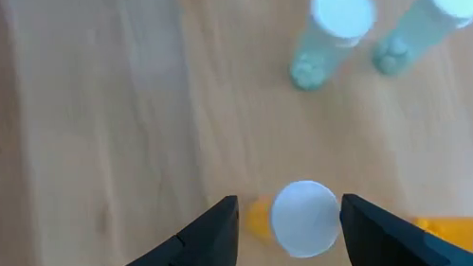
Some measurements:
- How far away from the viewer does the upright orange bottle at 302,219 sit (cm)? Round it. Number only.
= 11
